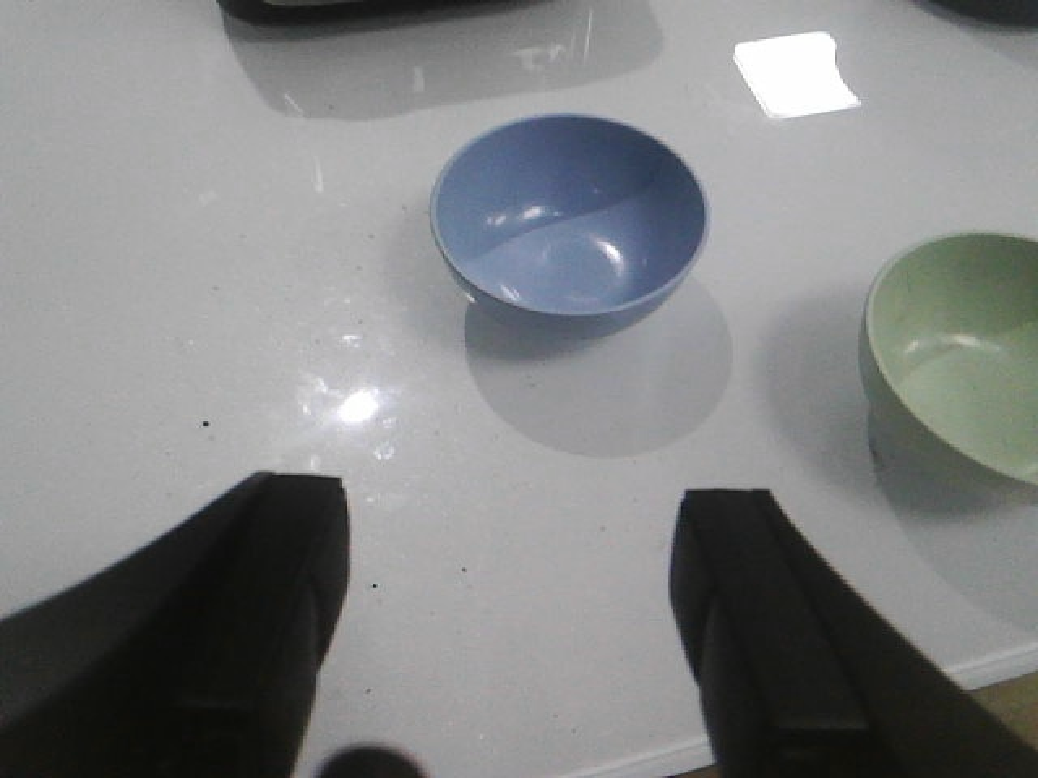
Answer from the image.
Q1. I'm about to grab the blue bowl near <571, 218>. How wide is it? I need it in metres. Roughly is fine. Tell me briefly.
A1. The estimated width of the blue bowl near <571, 218> is 0.13 m.

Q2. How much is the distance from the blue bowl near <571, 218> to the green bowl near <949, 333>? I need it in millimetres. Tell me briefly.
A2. Going straight from the blue bowl near <571, 218> to the green bowl near <949, 333> covers 198 mm.

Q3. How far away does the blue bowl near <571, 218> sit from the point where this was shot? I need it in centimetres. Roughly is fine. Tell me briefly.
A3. In camera coordinates, the blue bowl near <571, 218> has a depth of 44 cm.

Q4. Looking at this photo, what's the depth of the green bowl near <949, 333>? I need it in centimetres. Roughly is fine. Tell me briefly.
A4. The camera is separated from the green bowl near <949, 333> by 39 cm.

